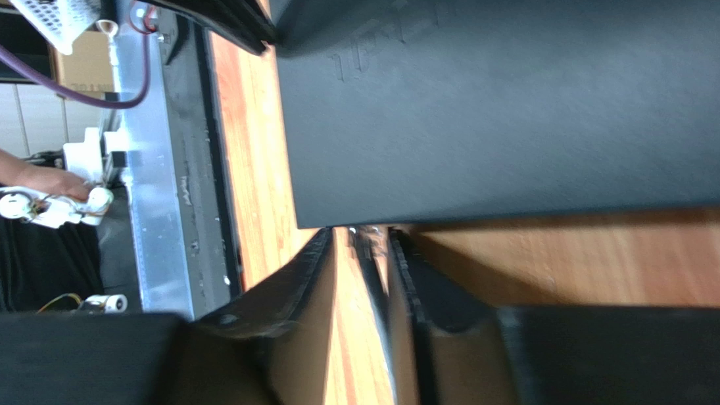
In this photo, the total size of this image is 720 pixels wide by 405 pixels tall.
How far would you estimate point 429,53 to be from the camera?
9.7cm

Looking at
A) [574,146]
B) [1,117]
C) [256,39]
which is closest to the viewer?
[574,146]

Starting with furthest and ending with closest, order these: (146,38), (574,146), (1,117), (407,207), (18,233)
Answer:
1. (1,117)
2. (18,233)
3. (146,38)
4. (407,207)
5. (574,146)

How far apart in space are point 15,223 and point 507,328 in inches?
41.81

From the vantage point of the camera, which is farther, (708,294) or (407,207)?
(407,207)

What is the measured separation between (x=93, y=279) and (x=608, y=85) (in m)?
1.04

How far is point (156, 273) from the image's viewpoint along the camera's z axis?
60.3 cm

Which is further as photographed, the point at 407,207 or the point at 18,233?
the point at 18,233

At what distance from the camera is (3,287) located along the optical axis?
0.79 meters

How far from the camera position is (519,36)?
7.8 centimetres

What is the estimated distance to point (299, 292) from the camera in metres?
0.09

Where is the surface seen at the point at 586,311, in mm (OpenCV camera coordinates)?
(18, 9, 34)

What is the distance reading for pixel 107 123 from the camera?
2.752 ft

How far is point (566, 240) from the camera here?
101 mm

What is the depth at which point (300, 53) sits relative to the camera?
147 mm

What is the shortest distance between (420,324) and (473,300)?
2.0 cm

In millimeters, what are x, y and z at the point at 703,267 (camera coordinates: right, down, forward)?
(65, 12, 79)

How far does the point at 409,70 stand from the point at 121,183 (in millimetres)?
904

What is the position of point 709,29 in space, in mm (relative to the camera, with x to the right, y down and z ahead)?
(47, -23, 55)

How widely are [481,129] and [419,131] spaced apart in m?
0.02

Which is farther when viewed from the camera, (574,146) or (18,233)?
(18,233)

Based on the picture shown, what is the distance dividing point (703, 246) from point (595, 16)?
0.05 meters

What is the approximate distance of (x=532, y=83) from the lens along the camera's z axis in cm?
7.7
